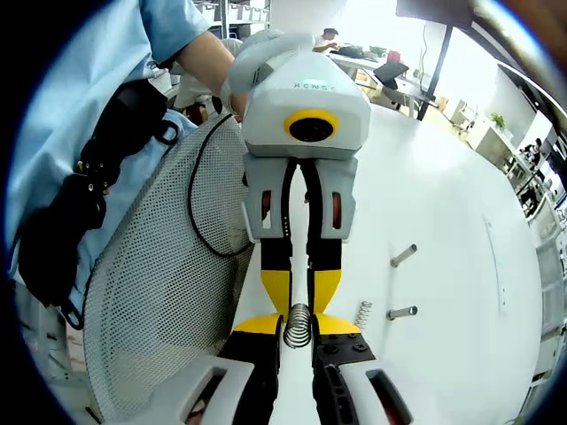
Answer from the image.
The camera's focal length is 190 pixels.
real distance the spot at pixel (169, 269) to the spot at pixel (272, 286)	14.5 centimeters
depth reading for the spot at pixel (422, 221)	30.3 centimeters
estimated depth of the spot at pixel (341, 158)	12.3 centimeters
